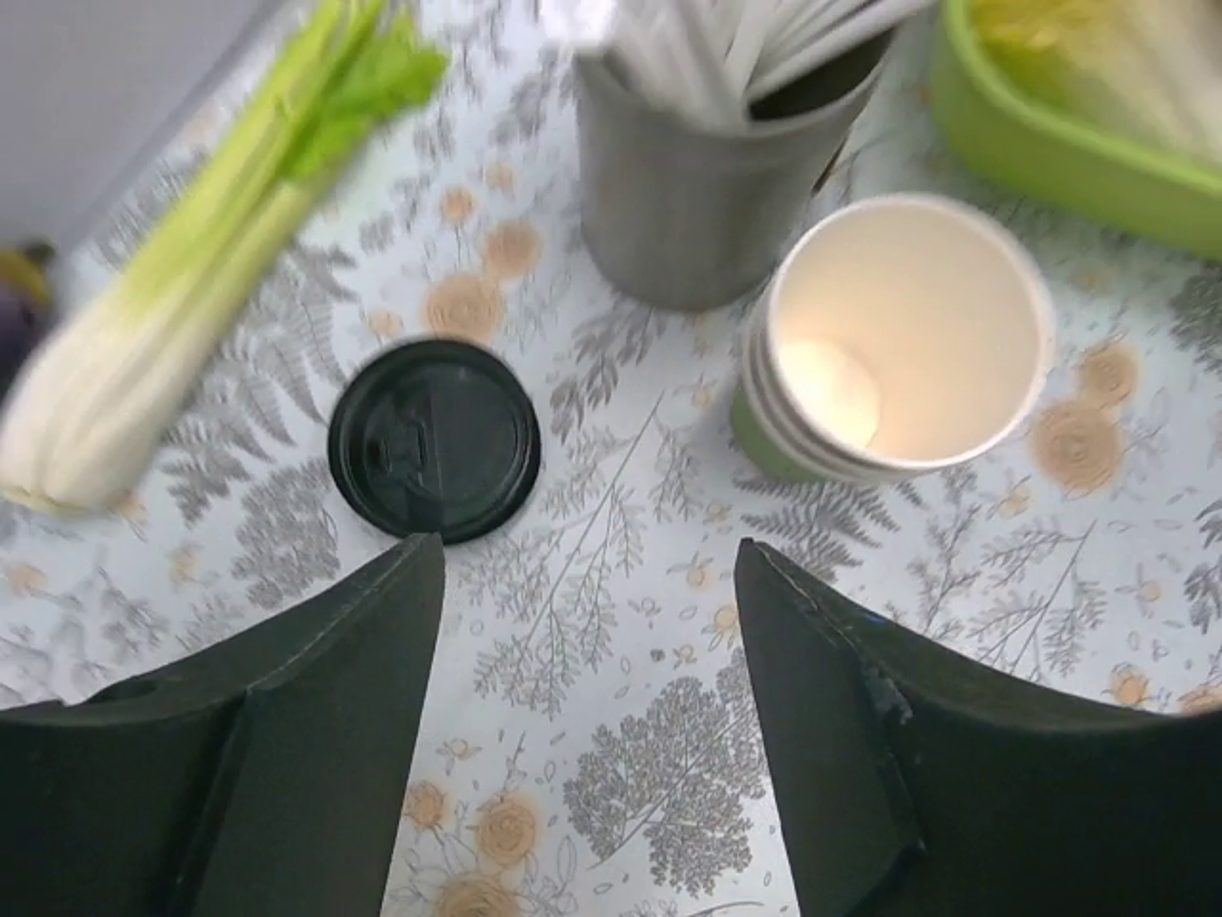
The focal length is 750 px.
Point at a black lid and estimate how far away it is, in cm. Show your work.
Location: (434, 444)
Endpoints: (330, 424), (540, 455)
Apparent size = √((540 − 330)² + (455 − 424)²) = 212 px
Physical size ≈ 9.4 cm
Depth = focal length × physical size / apparent size = 750 × 9.4 / 212 = 33.3 cm
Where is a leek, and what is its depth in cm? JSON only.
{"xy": [100, 392], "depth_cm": 33.7}
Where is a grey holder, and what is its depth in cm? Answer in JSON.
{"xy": [690, 209], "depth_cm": 28.1}
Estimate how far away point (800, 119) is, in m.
0.228
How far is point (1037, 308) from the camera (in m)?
0.233
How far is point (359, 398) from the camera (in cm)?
33.9
